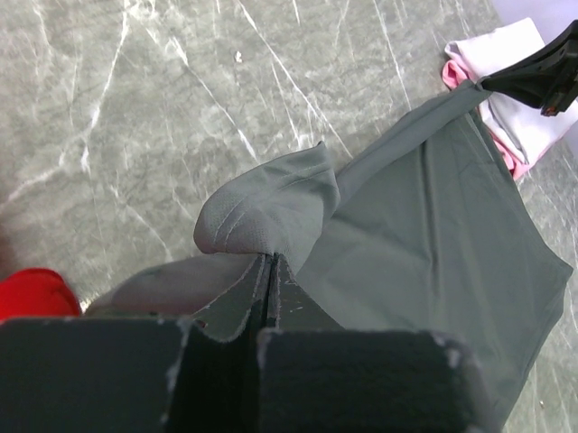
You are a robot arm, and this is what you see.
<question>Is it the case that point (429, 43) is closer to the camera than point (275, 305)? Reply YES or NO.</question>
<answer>NO.</answer>
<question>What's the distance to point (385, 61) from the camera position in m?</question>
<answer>0.484</answer>
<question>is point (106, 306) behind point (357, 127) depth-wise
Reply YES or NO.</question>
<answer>NO.</answer>
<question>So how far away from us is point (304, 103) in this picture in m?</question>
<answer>0.399</answer>
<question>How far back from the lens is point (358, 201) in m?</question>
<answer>0.398</answer>
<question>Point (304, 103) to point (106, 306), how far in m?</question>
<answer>0.286</answer>
